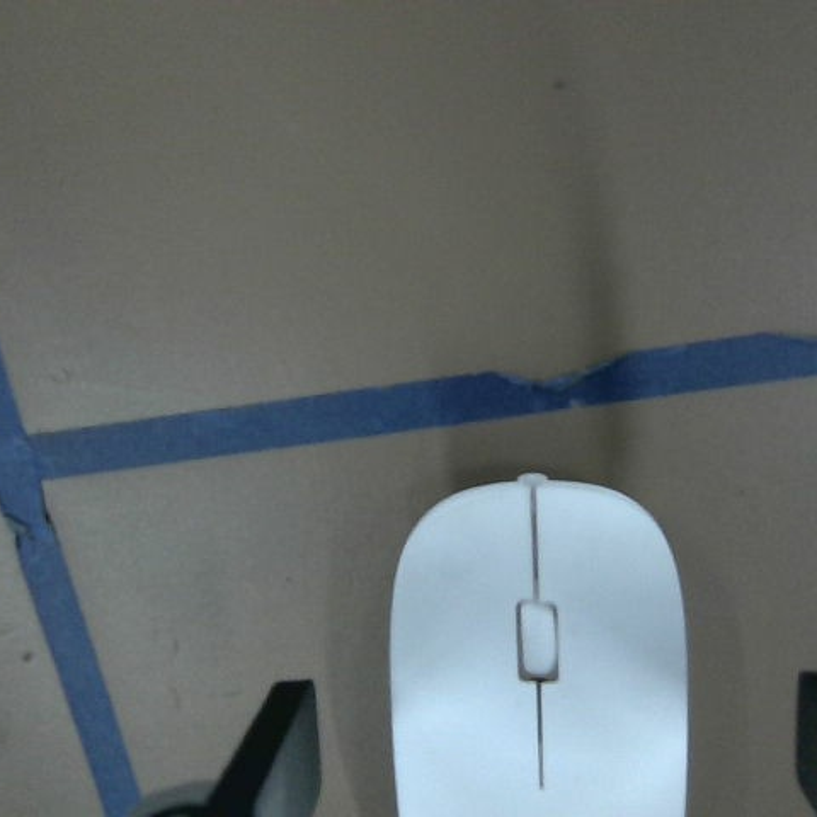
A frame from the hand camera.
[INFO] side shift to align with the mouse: Left 0.4cm.
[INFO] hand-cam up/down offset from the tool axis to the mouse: Up 1.6cm.
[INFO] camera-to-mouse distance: 14.9cm.
